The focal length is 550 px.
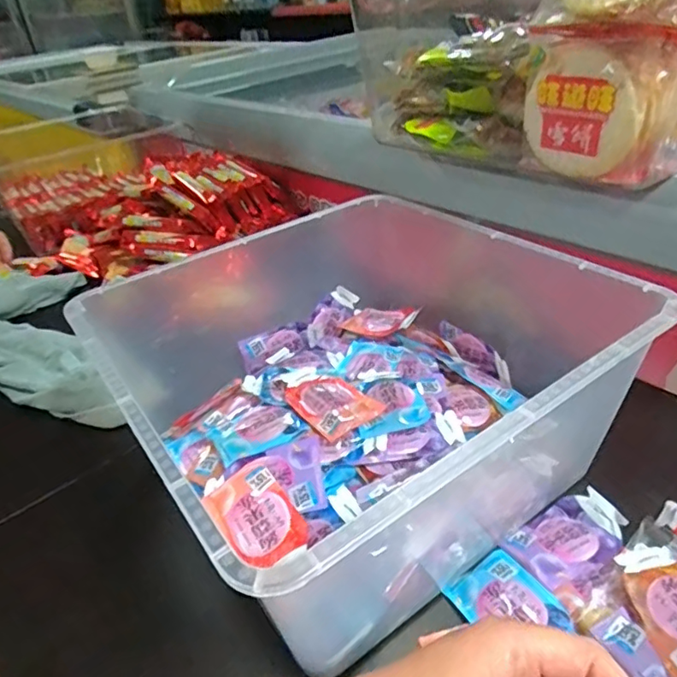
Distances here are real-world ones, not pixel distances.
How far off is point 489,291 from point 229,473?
363 mm

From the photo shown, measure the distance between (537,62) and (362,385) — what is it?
0.840 feet

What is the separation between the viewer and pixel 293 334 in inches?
19.73

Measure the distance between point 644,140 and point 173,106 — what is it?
98.0 centimetres

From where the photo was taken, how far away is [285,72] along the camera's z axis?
134.3 centimetres

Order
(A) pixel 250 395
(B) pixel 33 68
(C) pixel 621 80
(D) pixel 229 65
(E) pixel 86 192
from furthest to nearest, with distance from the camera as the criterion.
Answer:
(B) pixel 33 68 → (D) pixel 229 65 → (E) pixel 86 192 → (A) pixel 250 395 → (C) pixel 621 80

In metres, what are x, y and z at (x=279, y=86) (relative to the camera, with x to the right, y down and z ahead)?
(-0.144, -0.620, 1.353)

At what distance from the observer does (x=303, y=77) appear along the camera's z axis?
1.381 metres

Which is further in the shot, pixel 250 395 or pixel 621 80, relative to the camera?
pixel 250 395

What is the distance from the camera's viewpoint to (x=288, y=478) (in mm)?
343

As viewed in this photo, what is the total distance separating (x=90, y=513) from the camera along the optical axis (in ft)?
1.409

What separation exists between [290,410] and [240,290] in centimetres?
27.7

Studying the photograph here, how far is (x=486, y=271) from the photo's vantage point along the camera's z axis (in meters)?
0.585

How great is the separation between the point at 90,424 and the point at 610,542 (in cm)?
42.8

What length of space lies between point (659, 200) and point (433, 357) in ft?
0.672

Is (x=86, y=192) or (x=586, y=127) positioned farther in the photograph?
(x=86, y=192)

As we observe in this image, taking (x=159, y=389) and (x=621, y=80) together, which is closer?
(x=621, y=80)

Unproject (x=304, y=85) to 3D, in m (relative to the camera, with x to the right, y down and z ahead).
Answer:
(-0.086, -0.644, 1.396)

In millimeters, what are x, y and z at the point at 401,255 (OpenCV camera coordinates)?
(66, -87, 576)

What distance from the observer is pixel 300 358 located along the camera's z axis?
0.466 m

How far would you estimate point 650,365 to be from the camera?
1.540 feet

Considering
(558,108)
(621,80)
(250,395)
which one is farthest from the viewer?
(250,395)

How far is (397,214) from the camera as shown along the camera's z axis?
53.7cm
